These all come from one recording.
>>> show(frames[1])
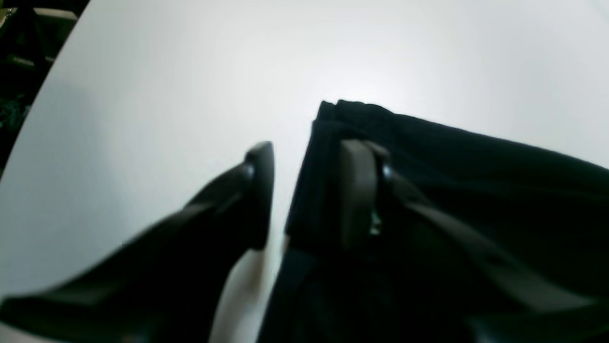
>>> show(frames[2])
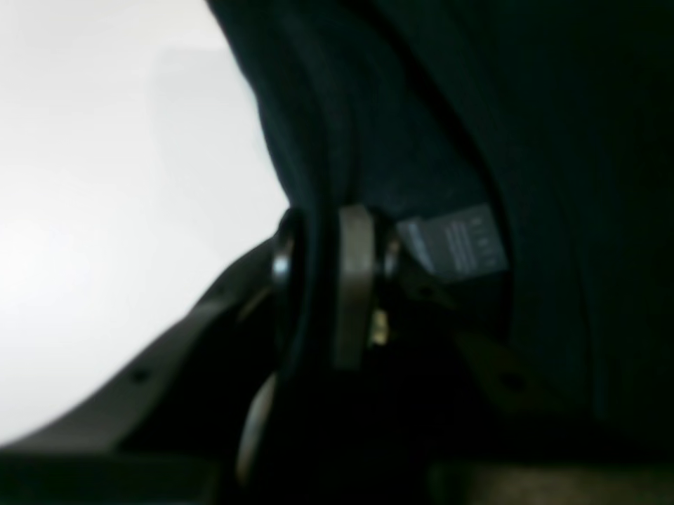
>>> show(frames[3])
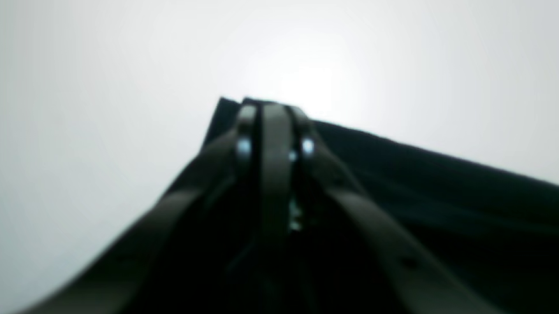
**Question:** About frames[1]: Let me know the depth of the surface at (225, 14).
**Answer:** I'd estimate 23.0 cm.

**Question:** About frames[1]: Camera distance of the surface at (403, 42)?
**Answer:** 20.6 cm from the camera.

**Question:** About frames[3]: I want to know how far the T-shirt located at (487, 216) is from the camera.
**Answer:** The T-shirt located at (487, 216) sits about 16.6 cm away.

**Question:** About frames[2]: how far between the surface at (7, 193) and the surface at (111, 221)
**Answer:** Around 2.2 cm, point to point.

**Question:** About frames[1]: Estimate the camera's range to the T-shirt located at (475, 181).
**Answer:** Around 15.1 cm.

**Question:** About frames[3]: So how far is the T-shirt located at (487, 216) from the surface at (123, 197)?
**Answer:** That's roughly 17.4 cm.

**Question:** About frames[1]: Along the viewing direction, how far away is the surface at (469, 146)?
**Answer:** Depth: 15.5 cm.

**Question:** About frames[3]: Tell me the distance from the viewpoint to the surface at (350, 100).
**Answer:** It's 18.6 cm away.

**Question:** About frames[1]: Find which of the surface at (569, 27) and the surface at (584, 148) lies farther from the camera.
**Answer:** The surface at (569, 27) sits farther back.

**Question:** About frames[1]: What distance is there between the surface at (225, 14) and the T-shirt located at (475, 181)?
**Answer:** Approximately 24.0 cm.

